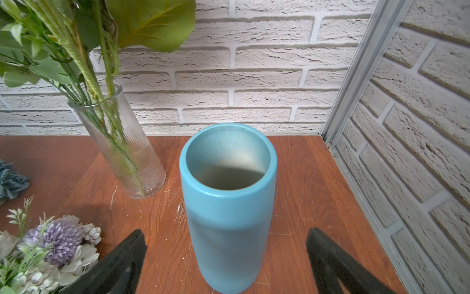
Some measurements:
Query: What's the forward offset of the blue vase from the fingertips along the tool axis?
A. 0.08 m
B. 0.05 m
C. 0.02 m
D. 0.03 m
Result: A
